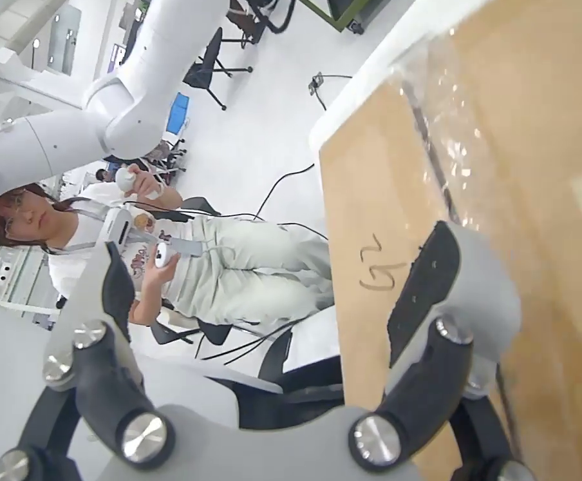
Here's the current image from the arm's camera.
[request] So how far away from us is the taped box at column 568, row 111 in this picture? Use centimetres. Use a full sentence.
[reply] The z-distance from the camera to the taped box at column 568, row 111 is 15.4 centimetres.
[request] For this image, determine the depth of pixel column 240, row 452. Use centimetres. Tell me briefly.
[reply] Pixel column 240, row 452 sits 5.8 centimetres from the camera.
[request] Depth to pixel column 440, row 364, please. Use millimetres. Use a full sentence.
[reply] From the lens, pixel column 440, row 364 is about 70 millimetres away.
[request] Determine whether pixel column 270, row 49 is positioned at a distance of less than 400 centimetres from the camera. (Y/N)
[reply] Y
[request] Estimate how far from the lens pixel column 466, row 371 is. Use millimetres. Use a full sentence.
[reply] The range from the camera to pixel column 466, row 371 is 70 millimetres.
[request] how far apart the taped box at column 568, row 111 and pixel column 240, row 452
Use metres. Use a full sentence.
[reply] A string stretched from the taped box at column 568, row 111 to pixel column 240, row 452 would measure 0.211 metres.
